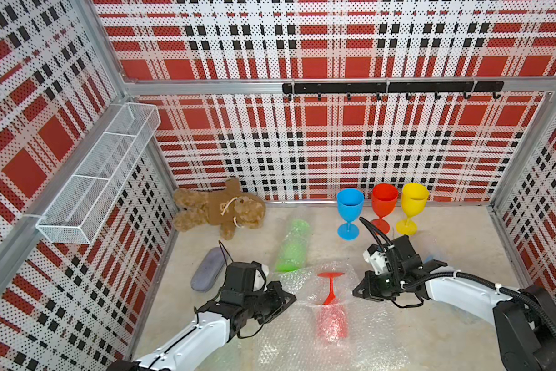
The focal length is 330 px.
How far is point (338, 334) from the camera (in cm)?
82.5
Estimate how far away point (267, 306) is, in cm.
77.3
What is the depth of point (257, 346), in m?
0.852
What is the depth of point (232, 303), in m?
0.695
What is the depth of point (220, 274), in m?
1.037
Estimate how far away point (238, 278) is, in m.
0.690
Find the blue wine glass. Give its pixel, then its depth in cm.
(348, 231), 114.6 cm
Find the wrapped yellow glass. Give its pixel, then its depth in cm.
(412, 205), 105.3 cm
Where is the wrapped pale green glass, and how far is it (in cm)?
(225, 363), 78.7 cm
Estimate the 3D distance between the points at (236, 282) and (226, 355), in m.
0.221
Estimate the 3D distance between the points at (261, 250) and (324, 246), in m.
0.211
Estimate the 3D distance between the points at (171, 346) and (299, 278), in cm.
42.6
